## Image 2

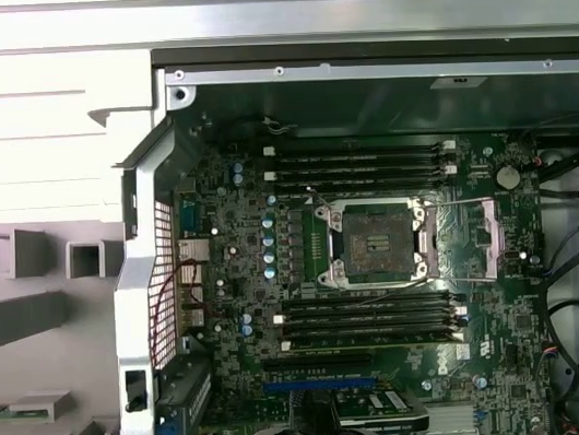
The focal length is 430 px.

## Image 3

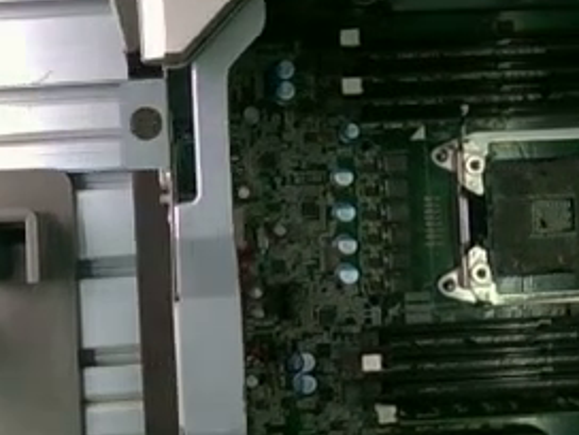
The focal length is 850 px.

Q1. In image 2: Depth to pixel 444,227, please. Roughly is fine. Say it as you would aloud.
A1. Thirty-seven centimetres

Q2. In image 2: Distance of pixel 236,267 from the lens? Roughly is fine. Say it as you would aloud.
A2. Thirty-six centimetres

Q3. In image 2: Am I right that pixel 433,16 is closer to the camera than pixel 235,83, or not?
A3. No

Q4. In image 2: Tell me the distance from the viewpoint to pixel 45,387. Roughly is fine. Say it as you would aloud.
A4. Thirty-six centimetres

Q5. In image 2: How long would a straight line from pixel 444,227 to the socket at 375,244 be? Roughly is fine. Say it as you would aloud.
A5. Six centimetres

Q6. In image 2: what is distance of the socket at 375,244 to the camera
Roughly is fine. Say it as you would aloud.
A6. Thirty-six centimetres

